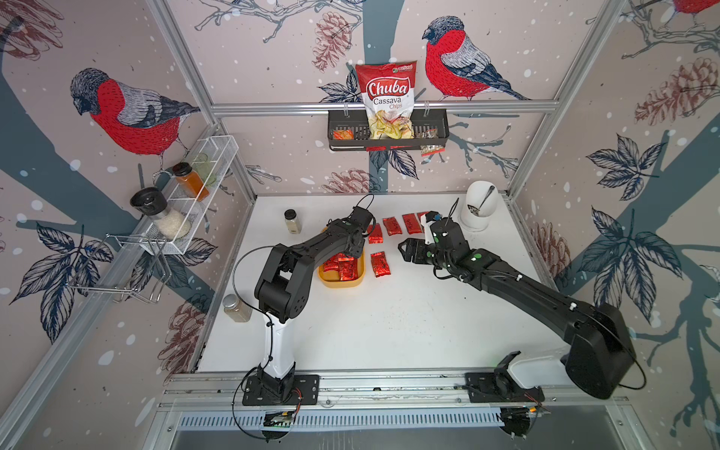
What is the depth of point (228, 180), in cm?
110.5
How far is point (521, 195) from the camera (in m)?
1.229
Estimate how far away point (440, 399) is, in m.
0.738
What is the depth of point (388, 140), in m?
0.881
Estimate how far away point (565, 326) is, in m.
0.440
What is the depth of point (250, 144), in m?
1.086
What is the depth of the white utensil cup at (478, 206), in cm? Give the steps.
Edges: (472, 230), (485, 181)
Actual span ≈ 20.1 cm
Span in pixels = √((485 - 472)² + (230 - 181)²) = 51 px
Focal length ≈ 270 px
Distance = focal length · actual span / span in pixels = 270 · 20.1 / 51 = 106.4 cm
